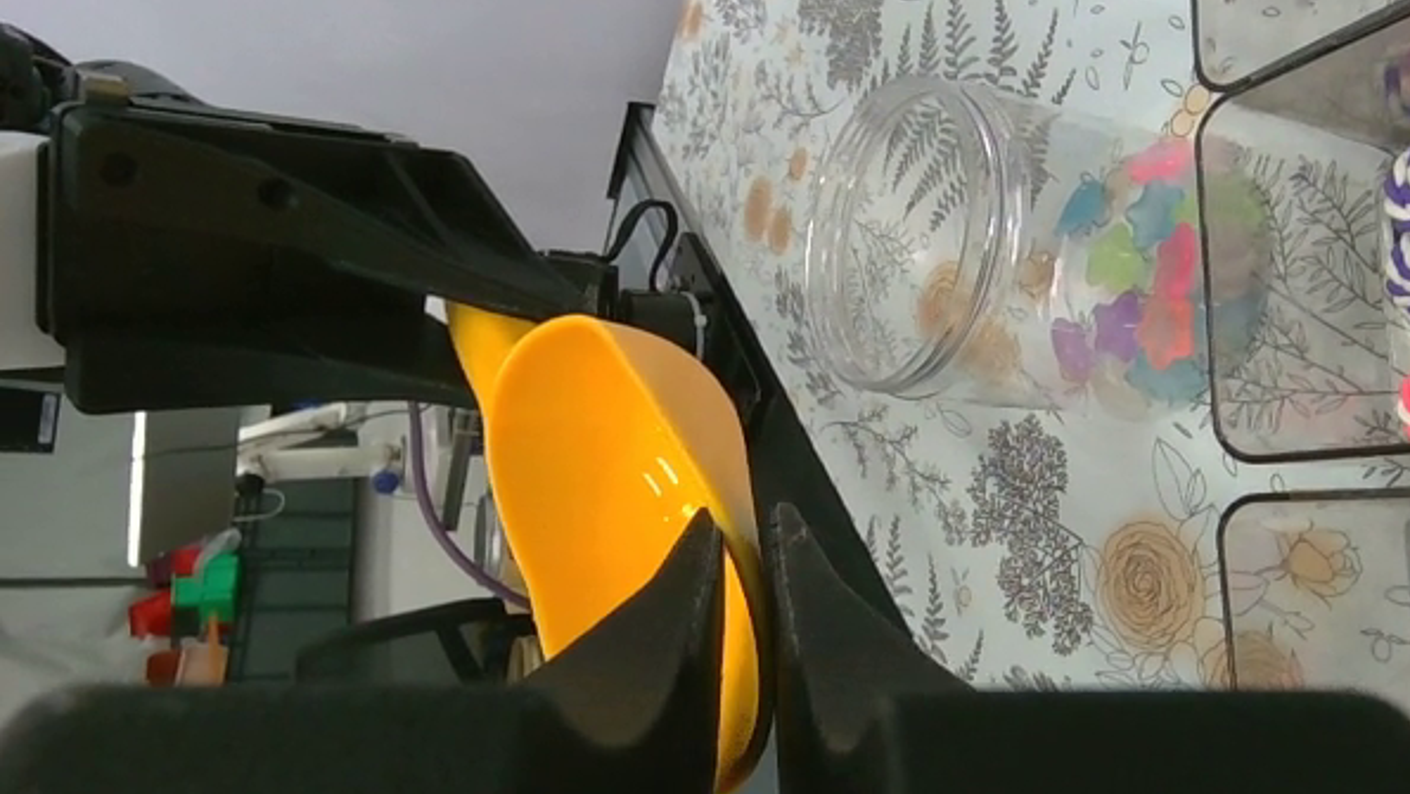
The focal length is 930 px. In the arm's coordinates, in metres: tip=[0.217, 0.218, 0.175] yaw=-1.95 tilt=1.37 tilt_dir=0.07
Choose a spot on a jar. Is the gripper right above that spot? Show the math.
Jar: at (1003, 245)
Where the gripper would land: (1389, 542)
Error right in the picture: about -0.017 m
Error up in the picture: about 0.064 m
Picture right, in the arm's axes = (cos(yaw), sin(yaw)) = (cos(-1.95), sin(-1.95)) = (-0.370, -0.929)
Picture up, in the arm's axes = (-sin(yaw), cos(yaw)) = (0.929, -0.370)
Move = error right * picture right + error up * picture up = -0.017 * (-0.370, -0.929) + 0.064 * (0.929, -0.370) = (0.066, -0.008) m
Goal = tip + move = (0.217, 0.218) + (0.066, -0.008) = (0.283, 0.210) m
Length of the move = sqrt(0.066^2 + (-0.008)^2) = 0.066 m
Lined up (within 0.02 m)? 0.066 >= 0.02, so no
